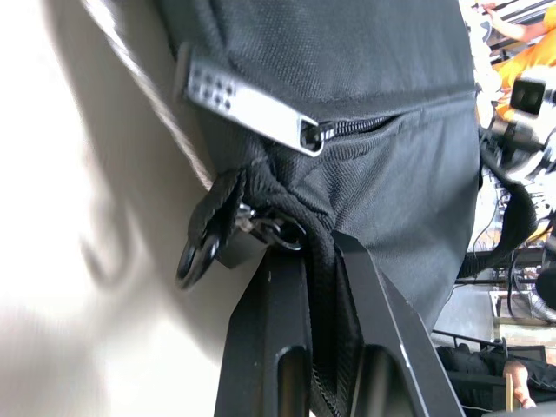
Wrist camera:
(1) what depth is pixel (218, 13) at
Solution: 0.076 m
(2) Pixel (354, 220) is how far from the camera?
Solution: 0.113 m
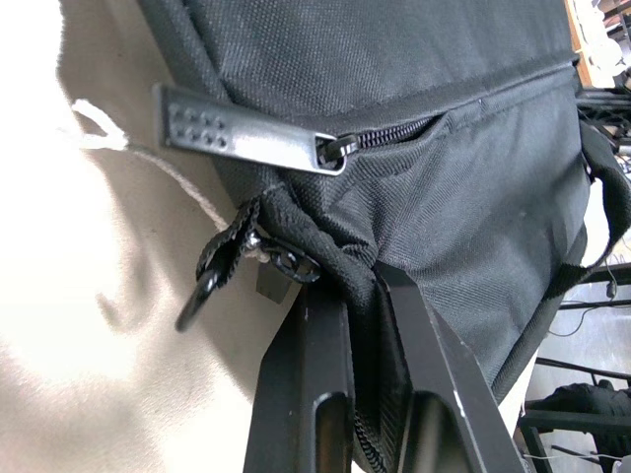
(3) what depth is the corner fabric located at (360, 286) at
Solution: 0.073 m
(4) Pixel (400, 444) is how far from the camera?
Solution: 0.064 m
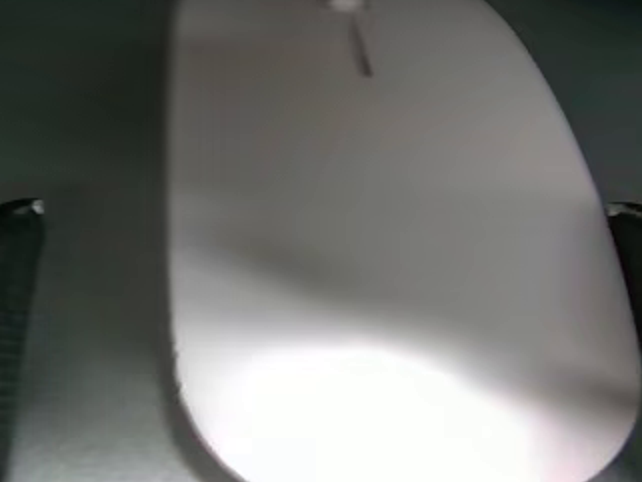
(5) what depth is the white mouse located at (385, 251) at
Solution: 0.096 m
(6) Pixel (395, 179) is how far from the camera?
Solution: 0.106 m
